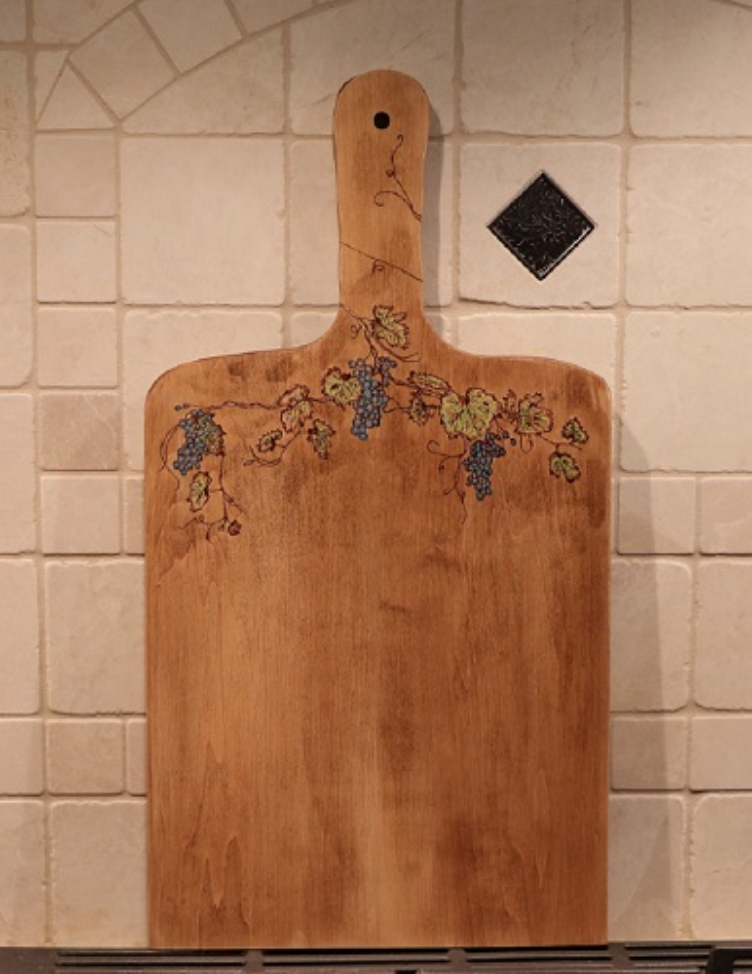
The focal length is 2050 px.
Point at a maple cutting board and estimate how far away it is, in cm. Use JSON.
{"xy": [375, 616], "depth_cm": 123.5}
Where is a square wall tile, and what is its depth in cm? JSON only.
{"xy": [203, 221], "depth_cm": 124.4}
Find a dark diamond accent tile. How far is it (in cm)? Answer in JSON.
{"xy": [542, 226], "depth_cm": 124.5}
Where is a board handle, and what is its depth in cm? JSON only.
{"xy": [380, 195], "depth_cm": 121.8}
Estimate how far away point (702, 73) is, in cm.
124.3
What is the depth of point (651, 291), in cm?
125.2
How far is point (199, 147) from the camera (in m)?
1.24
